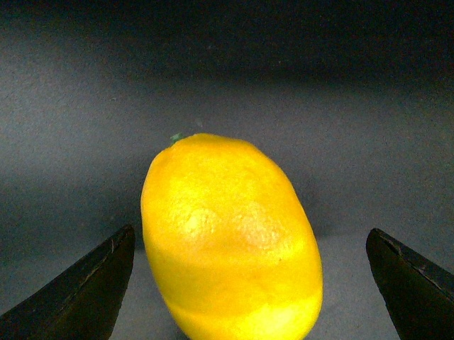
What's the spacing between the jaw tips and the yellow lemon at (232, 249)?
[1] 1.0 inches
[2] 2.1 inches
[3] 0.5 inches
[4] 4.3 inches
[1]

